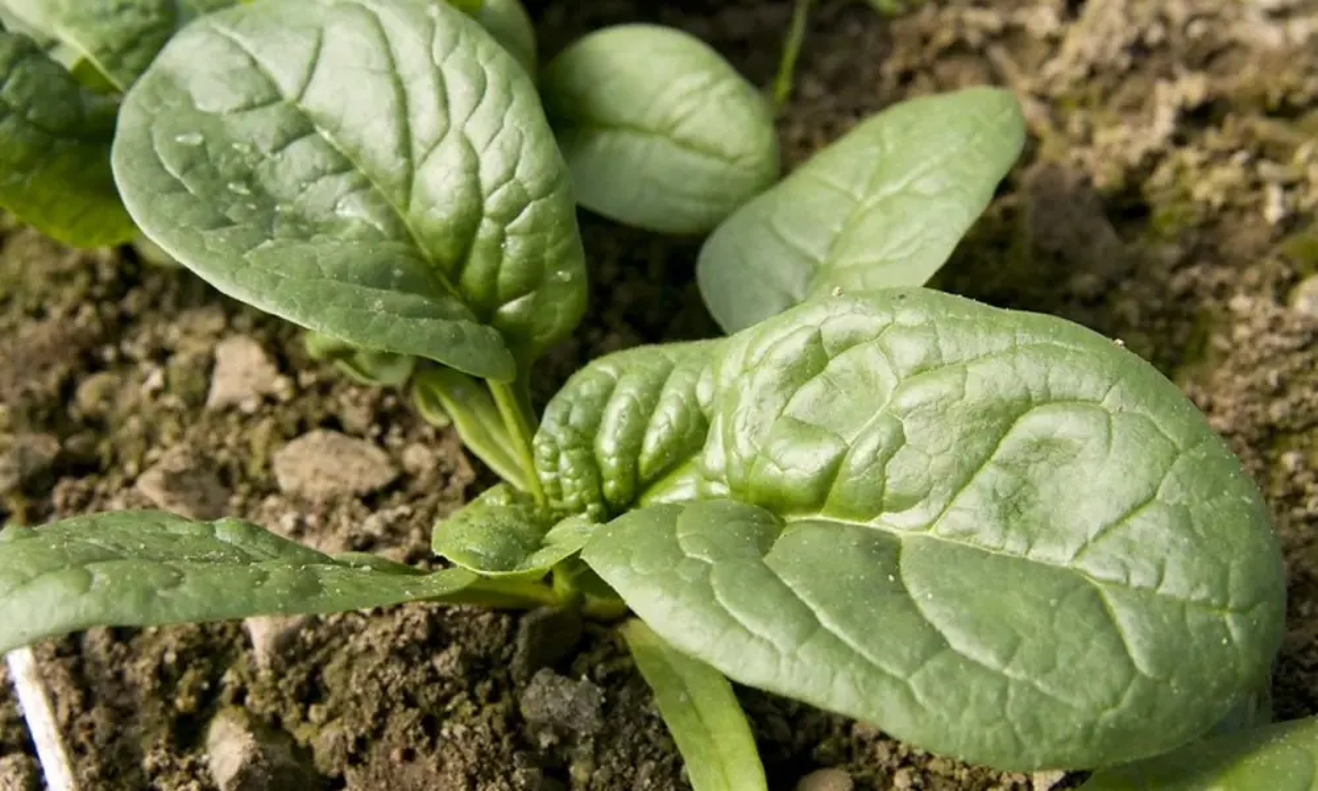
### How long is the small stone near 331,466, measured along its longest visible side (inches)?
0.6

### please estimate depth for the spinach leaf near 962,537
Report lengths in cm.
18.9

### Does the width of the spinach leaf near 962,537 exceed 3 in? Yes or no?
No.

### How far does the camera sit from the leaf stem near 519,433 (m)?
0.228

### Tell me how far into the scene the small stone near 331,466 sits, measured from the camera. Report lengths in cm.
24.0

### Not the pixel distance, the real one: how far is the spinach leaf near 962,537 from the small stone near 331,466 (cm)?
8.6

